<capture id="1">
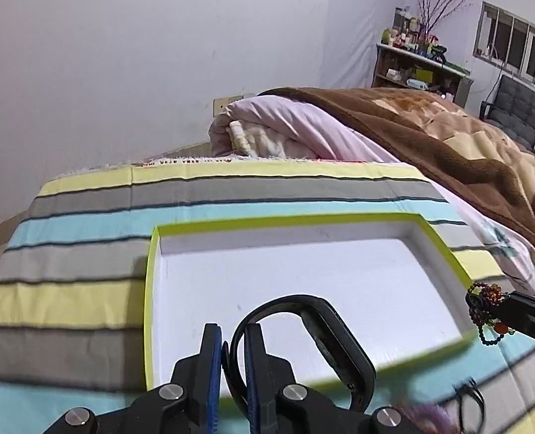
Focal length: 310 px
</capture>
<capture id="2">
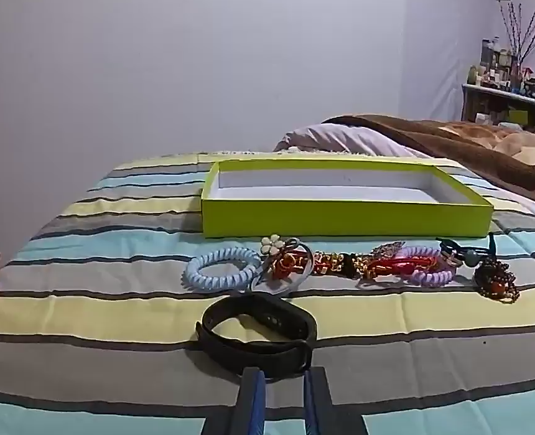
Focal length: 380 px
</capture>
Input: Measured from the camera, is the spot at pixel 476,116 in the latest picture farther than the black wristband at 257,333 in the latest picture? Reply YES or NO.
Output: YES
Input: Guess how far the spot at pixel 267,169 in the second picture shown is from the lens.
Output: roughly 46 centimetres
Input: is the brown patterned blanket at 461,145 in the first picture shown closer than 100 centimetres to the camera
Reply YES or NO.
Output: YES
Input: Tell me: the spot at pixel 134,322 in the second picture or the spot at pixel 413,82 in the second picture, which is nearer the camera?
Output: the spot at pixel 134,322 in the second picture
